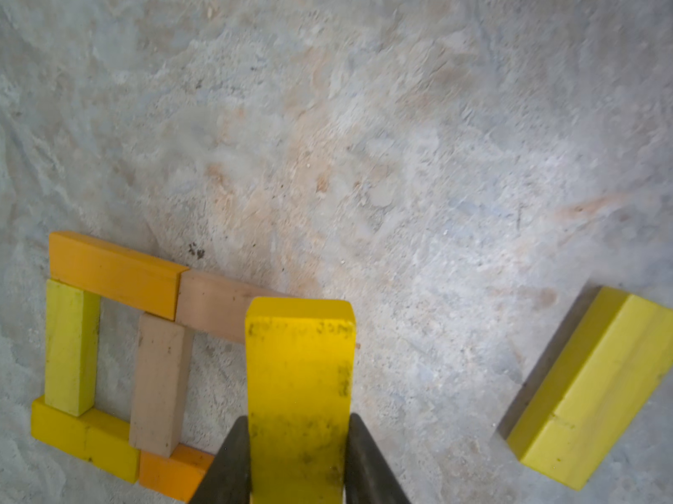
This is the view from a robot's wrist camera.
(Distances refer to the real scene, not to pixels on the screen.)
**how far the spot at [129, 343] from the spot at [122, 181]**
About 10.0 cm.

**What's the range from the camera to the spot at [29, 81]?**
Maybe 15.3 cm.

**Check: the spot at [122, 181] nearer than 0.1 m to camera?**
nope

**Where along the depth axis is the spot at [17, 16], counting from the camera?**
About 14.9 cm from the camera.

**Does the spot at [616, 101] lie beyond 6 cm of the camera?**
yep

